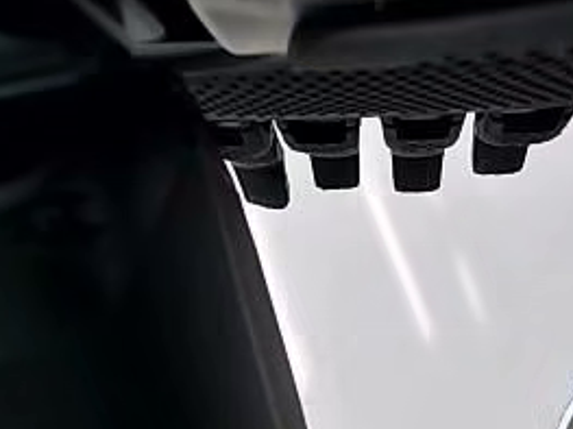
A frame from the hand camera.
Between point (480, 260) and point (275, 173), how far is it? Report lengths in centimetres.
around 44.7 cm
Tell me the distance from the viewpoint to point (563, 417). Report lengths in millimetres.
around 472 mm
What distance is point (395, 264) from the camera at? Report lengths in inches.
around 23.1 in
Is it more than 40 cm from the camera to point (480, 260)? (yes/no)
yes
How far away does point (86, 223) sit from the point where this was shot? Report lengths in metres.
around 0.048 m
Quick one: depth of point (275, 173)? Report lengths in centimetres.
around 13.0 cm
